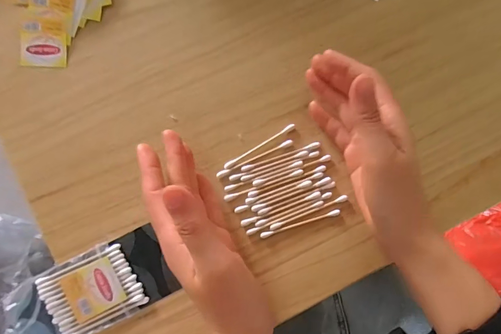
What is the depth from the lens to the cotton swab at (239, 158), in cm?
31.7
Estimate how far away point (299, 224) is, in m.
0.310
